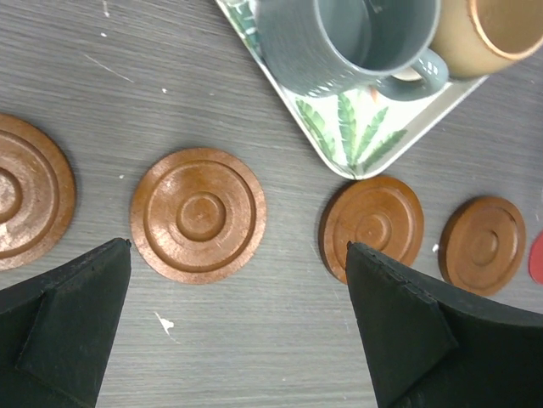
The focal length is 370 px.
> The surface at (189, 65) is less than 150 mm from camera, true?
No
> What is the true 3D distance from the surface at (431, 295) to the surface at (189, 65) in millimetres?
247 mm
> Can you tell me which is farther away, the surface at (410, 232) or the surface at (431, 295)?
The surface at (410, 232)
